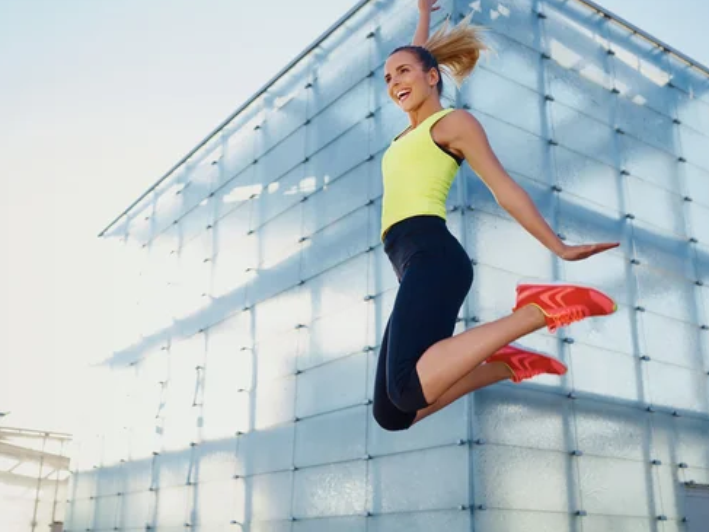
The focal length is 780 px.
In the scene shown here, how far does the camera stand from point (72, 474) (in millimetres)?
13988

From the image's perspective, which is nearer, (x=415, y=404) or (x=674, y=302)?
(x=415, y=404)

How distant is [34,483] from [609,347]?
1497cm

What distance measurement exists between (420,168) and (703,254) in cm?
763

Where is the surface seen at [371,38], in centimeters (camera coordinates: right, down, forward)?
(20, -260, 888)

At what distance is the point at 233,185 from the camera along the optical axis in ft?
36.7

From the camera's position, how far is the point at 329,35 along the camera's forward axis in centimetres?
960

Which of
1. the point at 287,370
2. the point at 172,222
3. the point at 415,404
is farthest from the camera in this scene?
the point at 172,222

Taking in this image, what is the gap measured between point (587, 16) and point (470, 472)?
5782 millimetres

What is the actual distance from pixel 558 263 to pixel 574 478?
2.05 metres

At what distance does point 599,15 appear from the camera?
9.32 metres

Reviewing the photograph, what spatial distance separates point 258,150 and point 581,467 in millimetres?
6093

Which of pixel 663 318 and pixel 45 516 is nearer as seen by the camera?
pixel 663 318

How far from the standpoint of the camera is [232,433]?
953cm

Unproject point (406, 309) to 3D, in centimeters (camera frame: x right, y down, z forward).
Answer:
(17, 14, 250)

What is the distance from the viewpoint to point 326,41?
9.67 m

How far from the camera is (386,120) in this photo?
8262 millimetres

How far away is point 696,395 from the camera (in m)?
8.44

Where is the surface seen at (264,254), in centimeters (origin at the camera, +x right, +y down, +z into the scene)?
(-115, -15, 993)

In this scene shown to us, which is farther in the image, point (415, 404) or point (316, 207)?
point (316, 207)

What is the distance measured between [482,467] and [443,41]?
160 inches

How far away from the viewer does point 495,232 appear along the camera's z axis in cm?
710

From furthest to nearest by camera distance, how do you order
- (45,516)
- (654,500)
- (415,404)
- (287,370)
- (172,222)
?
(45,516), (172,222), (287,370), (654,500), (415,404)
